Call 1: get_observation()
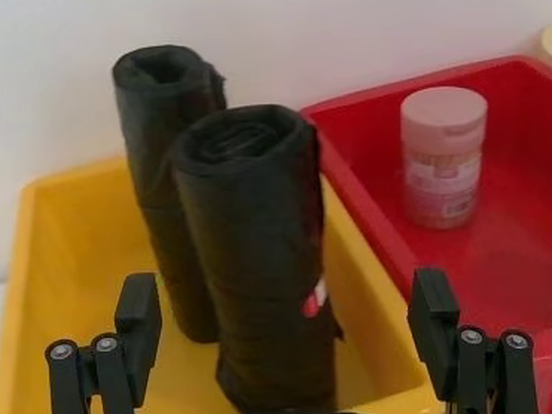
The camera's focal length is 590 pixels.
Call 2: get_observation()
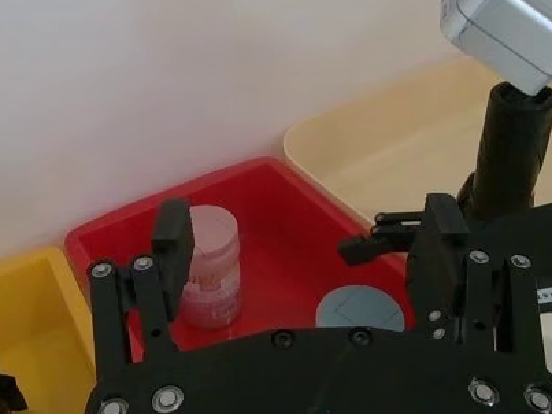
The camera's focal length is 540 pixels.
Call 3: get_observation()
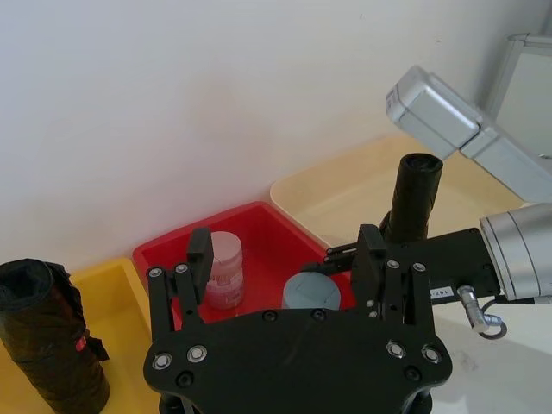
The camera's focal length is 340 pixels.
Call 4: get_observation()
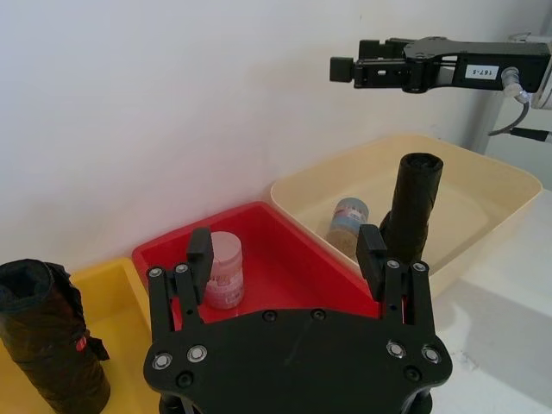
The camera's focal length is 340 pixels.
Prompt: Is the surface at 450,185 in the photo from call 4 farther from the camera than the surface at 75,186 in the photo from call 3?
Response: Yes.

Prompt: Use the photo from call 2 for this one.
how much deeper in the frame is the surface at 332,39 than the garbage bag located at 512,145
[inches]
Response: 5.6 in.

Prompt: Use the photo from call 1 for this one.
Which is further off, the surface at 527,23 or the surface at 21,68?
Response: The surface at 527,23.

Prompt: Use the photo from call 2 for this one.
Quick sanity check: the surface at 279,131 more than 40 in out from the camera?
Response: No.

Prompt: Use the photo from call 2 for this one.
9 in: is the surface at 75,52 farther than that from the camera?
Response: Yes.

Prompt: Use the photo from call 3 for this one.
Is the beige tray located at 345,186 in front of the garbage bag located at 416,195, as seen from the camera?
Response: No.

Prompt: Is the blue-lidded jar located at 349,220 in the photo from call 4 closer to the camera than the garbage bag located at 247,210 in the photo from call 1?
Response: No.

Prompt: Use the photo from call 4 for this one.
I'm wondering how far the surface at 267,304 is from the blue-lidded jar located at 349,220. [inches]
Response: 6.2 in.

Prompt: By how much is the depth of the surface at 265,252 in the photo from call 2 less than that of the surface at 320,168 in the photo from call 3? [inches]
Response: 3.1 in.

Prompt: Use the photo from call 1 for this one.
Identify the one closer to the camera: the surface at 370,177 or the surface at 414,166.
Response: The surface at 414,166.

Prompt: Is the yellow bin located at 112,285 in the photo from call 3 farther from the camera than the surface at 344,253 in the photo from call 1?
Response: Yes.

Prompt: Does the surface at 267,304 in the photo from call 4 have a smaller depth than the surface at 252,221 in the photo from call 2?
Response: Yes.

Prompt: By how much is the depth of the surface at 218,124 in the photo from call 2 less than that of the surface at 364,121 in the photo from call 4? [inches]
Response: 4.8 in.

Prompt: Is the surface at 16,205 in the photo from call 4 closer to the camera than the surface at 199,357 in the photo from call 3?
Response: No.

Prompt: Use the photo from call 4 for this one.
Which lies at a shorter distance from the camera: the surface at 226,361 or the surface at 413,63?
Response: The surface at 226,361.

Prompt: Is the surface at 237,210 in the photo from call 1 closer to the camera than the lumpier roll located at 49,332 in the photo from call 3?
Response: Yes.

